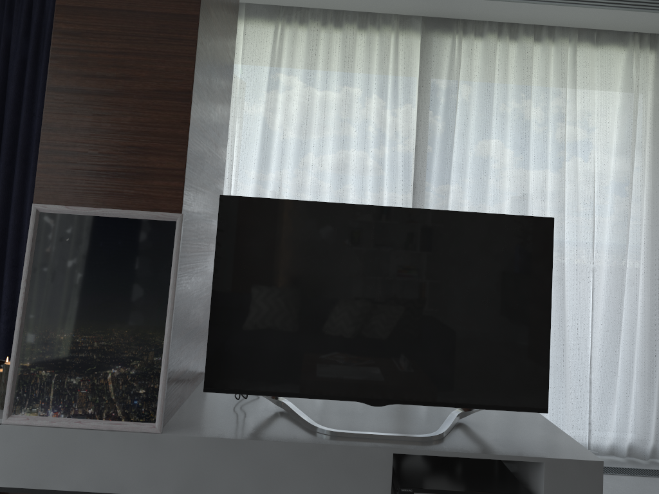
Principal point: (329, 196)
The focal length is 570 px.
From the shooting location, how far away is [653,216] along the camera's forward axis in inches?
136

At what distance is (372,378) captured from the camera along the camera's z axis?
6.65 feet

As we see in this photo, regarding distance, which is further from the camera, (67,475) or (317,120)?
(317,120)

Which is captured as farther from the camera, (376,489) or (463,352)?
(463,352)

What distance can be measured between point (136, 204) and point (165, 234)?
0.46 feet

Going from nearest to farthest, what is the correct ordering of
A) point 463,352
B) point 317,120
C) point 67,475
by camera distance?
1. point 67,475
2. point 463,352
3. point 317,120

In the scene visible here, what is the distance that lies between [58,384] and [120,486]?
1.23 ft

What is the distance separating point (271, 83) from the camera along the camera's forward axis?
11.3 ft

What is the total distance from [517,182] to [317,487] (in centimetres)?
225

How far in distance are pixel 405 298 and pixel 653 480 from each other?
211 centimetres

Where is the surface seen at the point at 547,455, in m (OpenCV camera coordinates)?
(0.71, 0.84, 1.84)

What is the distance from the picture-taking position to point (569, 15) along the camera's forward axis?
3.29m

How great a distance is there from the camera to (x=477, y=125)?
11.5ft

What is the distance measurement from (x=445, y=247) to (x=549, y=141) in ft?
5.84

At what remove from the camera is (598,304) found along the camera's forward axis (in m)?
3.40

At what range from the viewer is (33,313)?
6.06 ft

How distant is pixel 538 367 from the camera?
6.71 ft

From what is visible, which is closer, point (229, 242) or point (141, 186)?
point (141, 186)

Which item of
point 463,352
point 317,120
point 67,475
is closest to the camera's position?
point 67,475

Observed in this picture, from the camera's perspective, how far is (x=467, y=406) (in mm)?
2023

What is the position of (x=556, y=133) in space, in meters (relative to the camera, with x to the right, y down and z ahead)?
(1.39, -0.38, 3.47)

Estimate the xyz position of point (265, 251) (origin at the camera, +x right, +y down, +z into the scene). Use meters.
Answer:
(-0.23, 0.20, 2.06)

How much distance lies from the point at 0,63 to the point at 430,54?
8.38 feet
